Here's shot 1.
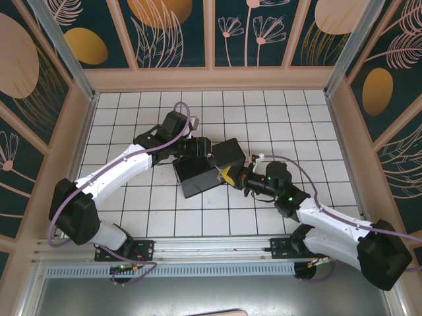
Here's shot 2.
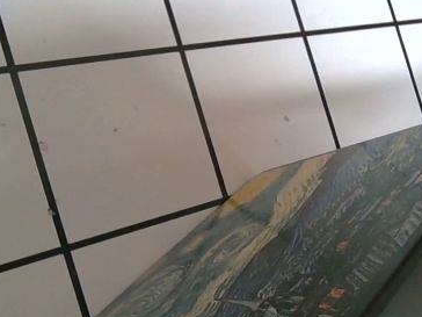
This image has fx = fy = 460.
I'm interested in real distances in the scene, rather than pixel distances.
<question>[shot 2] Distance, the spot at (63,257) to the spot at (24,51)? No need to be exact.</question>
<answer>113 millimeters</answer>
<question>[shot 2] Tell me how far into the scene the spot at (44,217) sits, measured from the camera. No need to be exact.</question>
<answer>246 millimeters</answer>
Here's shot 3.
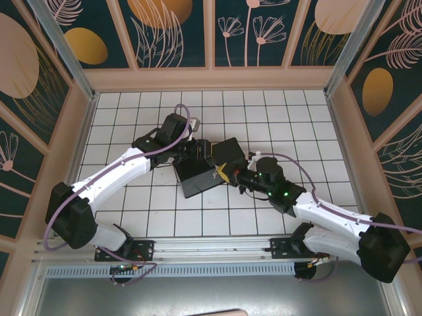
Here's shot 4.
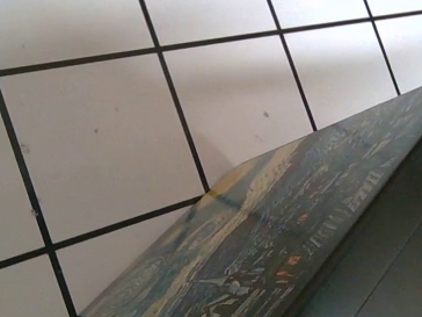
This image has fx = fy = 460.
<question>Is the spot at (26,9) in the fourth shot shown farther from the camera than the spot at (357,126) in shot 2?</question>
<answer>no</answer>
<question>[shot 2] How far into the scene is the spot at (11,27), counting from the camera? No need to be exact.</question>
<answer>260 millimeters</answer>
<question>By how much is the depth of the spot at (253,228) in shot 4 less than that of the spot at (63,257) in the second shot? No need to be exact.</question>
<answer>76 millimeters</answer>
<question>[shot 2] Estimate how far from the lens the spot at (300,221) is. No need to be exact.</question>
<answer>169 millimeters</answer>
